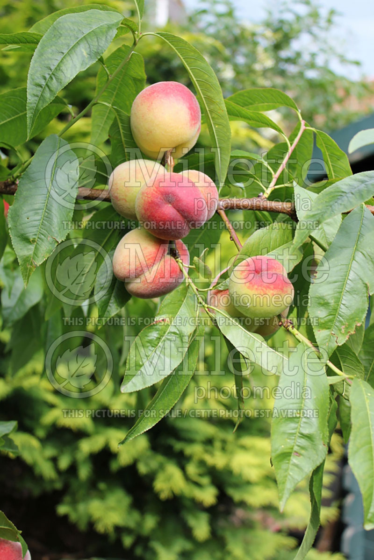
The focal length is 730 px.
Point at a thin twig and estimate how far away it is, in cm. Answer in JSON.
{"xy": [284, 162], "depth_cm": 63.4}
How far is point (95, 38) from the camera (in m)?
0.526
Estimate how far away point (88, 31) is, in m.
0.524
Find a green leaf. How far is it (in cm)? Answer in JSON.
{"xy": [299, 421], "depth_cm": 48.8}
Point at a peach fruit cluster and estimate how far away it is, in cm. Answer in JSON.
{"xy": [159, 191], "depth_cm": 57.4}
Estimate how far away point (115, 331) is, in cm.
85.3
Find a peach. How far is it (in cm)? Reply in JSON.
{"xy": [165, 120], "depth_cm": 58.6}
